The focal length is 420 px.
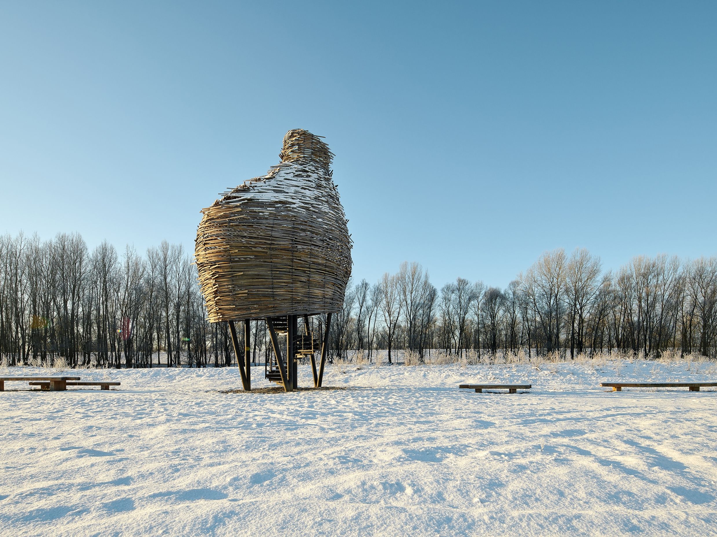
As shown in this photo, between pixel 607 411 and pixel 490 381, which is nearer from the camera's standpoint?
pixel 607 411

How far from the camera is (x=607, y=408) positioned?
7.69m

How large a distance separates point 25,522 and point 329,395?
7.77 meters

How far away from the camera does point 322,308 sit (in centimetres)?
1102

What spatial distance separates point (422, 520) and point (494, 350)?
49028 millimetres

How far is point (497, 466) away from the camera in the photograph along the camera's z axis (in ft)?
12.3

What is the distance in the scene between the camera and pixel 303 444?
14.8 feet

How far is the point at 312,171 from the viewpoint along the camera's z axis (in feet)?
37.1

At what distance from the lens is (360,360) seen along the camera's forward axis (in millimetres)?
22364

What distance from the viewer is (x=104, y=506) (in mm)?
2719

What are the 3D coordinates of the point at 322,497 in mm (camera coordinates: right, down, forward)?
(-261, 1642, 2968)

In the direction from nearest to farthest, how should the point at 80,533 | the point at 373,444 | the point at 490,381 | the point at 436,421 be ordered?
the point at 80,533
the point at 373,444
the point at 436,421
the point at 490,381

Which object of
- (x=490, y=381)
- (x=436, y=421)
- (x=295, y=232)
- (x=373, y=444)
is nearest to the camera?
(x=373, y=444)

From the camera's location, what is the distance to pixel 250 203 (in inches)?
401

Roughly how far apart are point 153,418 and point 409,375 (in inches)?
474

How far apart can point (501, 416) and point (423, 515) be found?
4.44 metres

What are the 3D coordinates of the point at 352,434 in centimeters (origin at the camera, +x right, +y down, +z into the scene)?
(-7, 204, 510)

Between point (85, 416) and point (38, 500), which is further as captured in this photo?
point (85, 416)

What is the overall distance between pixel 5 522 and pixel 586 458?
4.61m

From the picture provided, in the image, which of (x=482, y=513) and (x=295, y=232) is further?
(x=295, y=232)

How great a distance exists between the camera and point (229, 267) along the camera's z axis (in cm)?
1028

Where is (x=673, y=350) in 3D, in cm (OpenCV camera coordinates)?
(2850, 742, 3819)

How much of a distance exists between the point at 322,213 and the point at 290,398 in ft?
15.3
